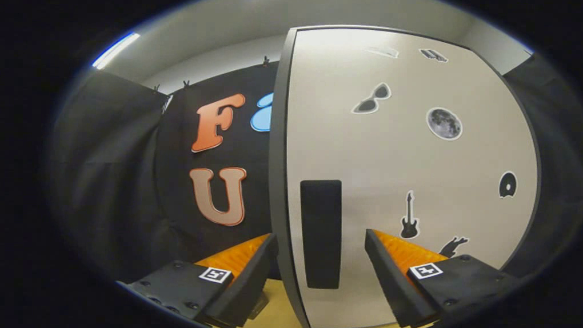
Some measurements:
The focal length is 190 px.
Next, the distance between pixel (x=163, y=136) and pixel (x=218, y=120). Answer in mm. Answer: approx. 492 millimeters
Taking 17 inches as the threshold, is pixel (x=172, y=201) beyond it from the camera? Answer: yes
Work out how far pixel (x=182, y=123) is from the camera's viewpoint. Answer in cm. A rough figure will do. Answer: approx. 103 centimeters
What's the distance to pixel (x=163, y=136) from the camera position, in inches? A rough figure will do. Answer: approx. 41 inches
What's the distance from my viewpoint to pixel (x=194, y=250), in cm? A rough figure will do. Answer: approx. 89 centimeters
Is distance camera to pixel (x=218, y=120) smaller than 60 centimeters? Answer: no
